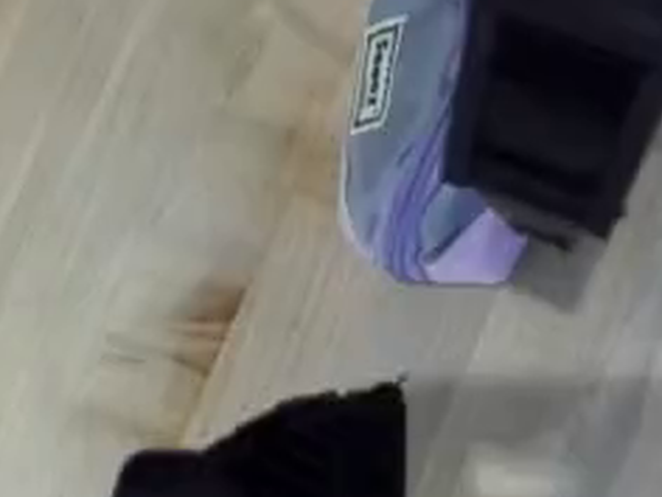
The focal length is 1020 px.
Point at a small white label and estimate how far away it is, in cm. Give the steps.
Position in the image: (380, 49)
Opposite edges: (366, 130), (386, 19)
Size in pixels = sqrt((386 - 366)^2 + (130 - 19)^2) = 113 px
Physical size ≈ 3.9 cm
Distance from the camera = focal length * physical size / size in pixels = 1020 * 3.9 / 113 = 35.2 cm
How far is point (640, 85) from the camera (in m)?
0.220
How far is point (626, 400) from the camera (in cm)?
38.1
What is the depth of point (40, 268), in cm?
41.5
